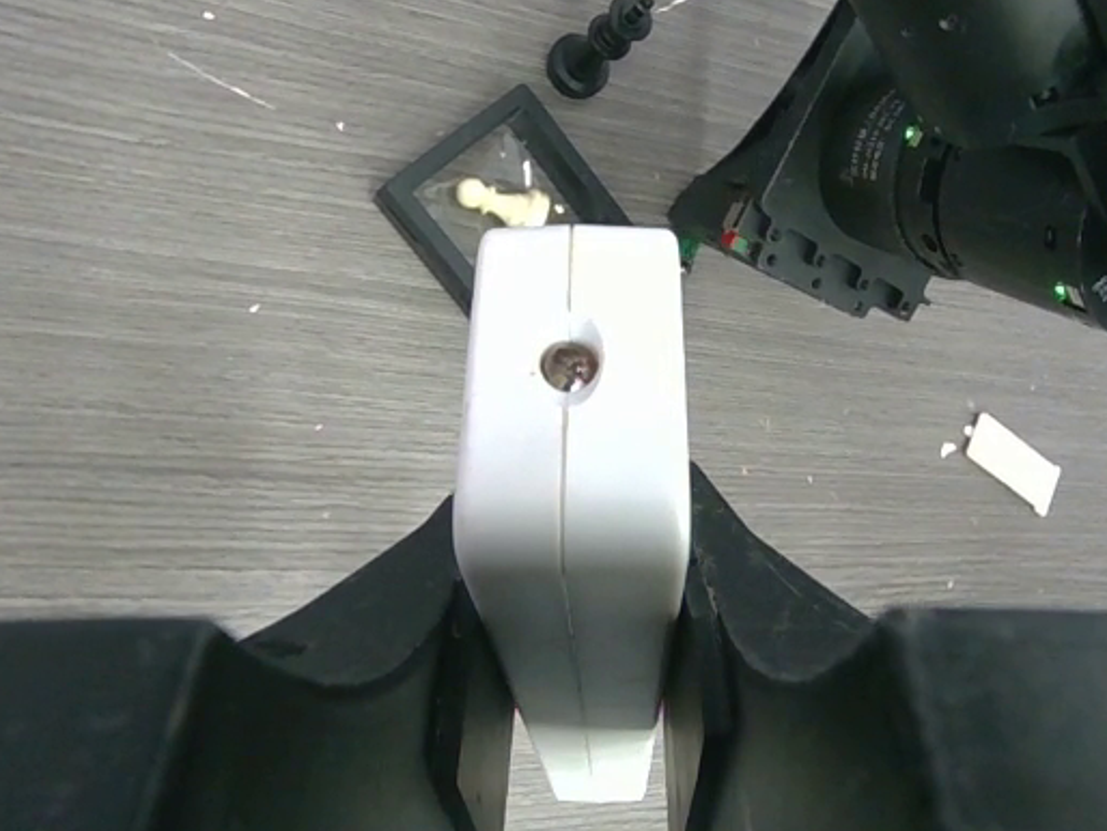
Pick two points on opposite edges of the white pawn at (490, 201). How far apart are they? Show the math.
Actual size ≈ 3.4 cm
Endpoints: (455, 194), (548, 213)
Size in pixels = √((548 - 455)² + (213 - 194)²) = 95 px
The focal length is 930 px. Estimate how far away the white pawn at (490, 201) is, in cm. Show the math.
Distance from the camera = focal length × actual size / size in pixels = 930 × 3.4 / 95 = 33.3 cm
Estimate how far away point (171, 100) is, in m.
0.31
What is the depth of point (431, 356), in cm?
34.0
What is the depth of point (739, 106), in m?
0.41
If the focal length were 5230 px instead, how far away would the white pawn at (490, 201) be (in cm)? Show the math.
Distance from the camera = focal length × actual size / size in pixels = 5230 × 3.4 / 95 = 187.2 cm
